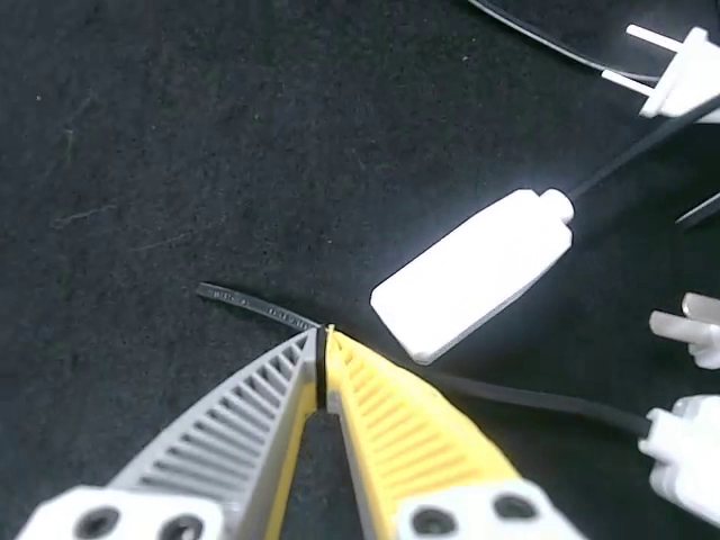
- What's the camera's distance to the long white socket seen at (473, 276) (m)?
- 0.122 m
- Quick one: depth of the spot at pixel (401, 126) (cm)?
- 16.2 cm
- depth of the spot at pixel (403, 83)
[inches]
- 6.5 in
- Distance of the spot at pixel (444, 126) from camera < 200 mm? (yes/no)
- Yes
